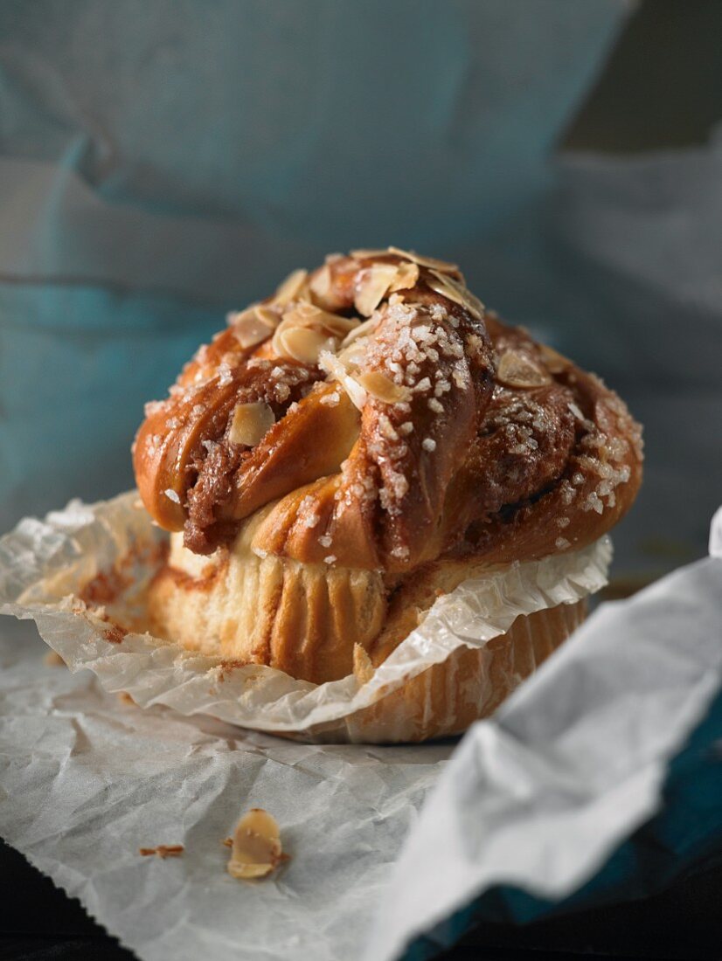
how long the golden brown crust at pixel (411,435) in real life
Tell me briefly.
The maximum extent of the golden brown crust at pixel (411,435) is roughly 9 centimetres.
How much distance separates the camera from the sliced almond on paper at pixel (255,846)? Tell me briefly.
The sliced almond on paper at pixel (255,846) sits 31 centimetres from the camera.
